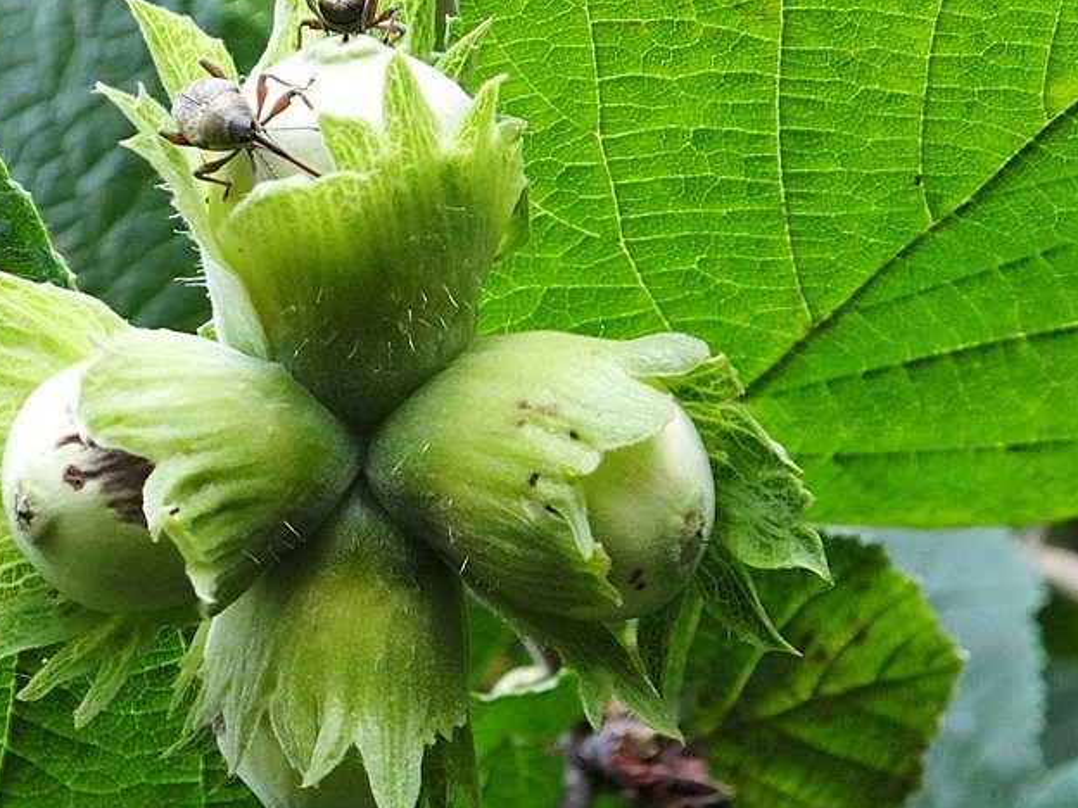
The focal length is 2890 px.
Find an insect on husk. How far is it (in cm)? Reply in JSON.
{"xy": [230, 121], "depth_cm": 18.0}
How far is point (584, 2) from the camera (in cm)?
21.1
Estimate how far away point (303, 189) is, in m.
0.180
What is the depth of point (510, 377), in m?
0.184
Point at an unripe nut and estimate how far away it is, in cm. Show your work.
Location: (83, 508)
Edges: (25, 401), (142, 610)
Apparent size = √((142 - 25)² + (610 - 401)²) = 240 px
True size ≈ 1.5 cm
Distance from the camera = focal length · true size / apparent size = 2890 · 1.5 / 240 = 18.1 cm
